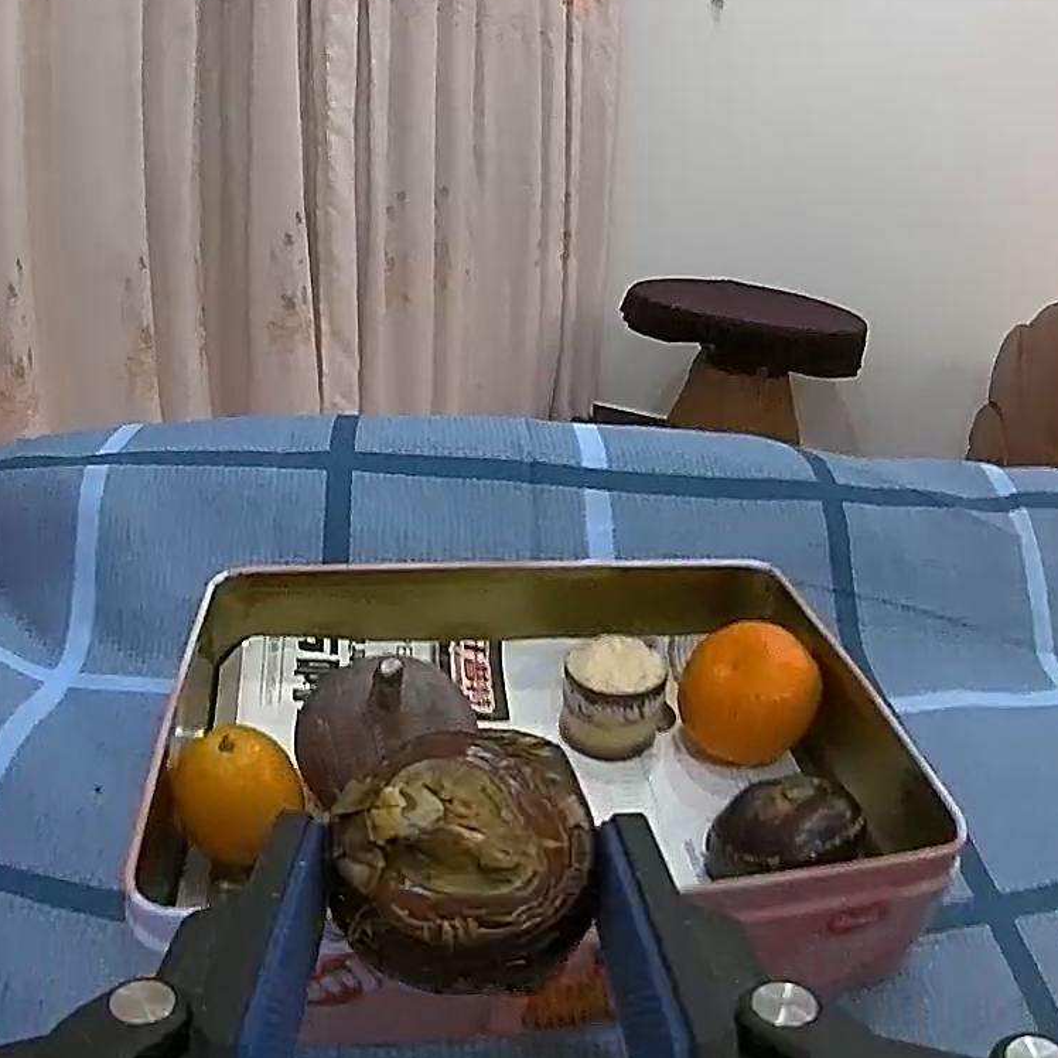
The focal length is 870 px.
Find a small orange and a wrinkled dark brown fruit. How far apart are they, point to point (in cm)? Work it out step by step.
Small orange: pixel (746, 683), depth ≈ 26.0 cm
Wrinkled dark brown fruit: pixel (463, 880), depth ≈ 10.6 cm
Gap in the image plane ≈ 9.1 cm
Depth gap = 26.0 - 10.6 = 15.4 cm
Distance = √(gap in the image plane² + depth gap²) = √(9.1² + 15.4²) = 17.9 cm
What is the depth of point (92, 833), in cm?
24.0
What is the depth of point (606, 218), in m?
2.320
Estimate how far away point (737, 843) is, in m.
0.218
